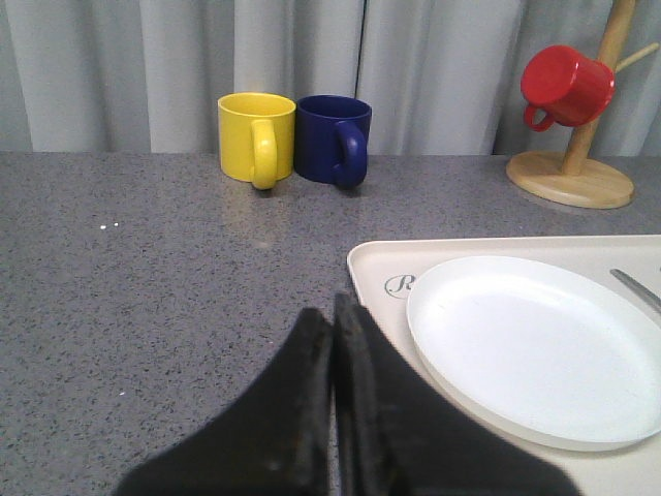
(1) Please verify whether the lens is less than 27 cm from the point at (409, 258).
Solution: Nope.
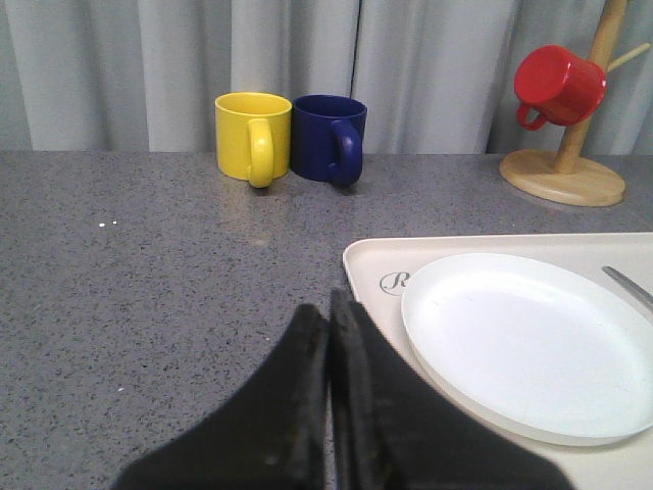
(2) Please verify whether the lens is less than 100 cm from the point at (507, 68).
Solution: Yep.
